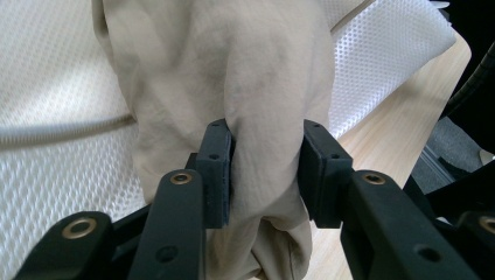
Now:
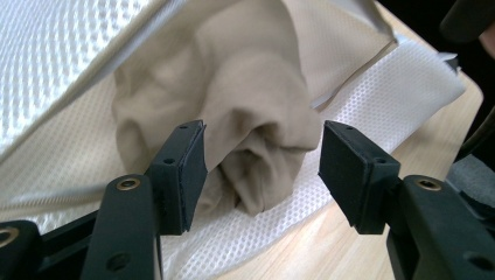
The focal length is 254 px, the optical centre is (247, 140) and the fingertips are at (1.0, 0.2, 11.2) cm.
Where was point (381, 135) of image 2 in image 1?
[368, 87]
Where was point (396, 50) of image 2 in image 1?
out of view
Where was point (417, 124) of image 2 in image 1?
[405, 75]
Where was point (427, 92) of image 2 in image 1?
[418, 42]
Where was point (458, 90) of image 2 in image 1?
[448, 40]
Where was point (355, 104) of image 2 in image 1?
[342, 54]
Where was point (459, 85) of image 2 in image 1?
[450, 35]
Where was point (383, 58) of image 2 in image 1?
[374, 3]
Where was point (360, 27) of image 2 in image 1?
out of view
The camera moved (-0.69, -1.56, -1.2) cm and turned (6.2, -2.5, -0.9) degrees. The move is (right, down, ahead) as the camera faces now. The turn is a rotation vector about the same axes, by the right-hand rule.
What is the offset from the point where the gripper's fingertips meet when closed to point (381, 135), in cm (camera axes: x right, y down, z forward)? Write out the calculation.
Match in image 1: (368, 87)
Lens distortion: small
Without the rotation = (368, 87) rotated by (-6.2, 2.5, 0.9) degrees = (380, 116)
Shift in y = 116 - 135 = -19 px
Pixels from centre = 116 - 140 = -24 px
Depth = (focal length * move down - pixels from centre * move ahead) / shift = (254 * (-1.56) - (-24) * (-1.2)) / (-19) = (-396.24 - 28.8) / (-19) = -425.04 / (-19) = 22.4 cm
Right of the camera = (x - centre x) * depth / focal length = (381 - 247) * 22.4 / 254 = 11.8 cm
Down from the camera = (y - centre y) * depth / focal length = (135 - 140) * 22.4 / 254 = -0.4 cm
From the fingertips = (right, down, depth) - fingertips = (11.8, -0.4, 22.4) - (1.0, 0.2, 11.2) = (10.8, -0.6, 11.2) cm
Would closing now pinch that exact spot? no
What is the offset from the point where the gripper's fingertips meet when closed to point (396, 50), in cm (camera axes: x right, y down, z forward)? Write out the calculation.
Match in image 1: out of view, so can't triangulate
Estimated depth: about 23.1 cm
Right of the camera = (x - centre x) * depth / focal length = (396 - 247) * 23.1 / 254 = 13.6 cm
Down from the camera = (y - centre y) * depth / focal length = (50 - 140) * 23.1 / 254 = -8.2 cm
From the fingertips = (right, down, depth) - fingertips = (13.6, -8.2, 23.1) - (1.0, 0.2, 11.2) = (12.6, -8.4, 11.9) cm
Would closing now pinch that exact spot? no
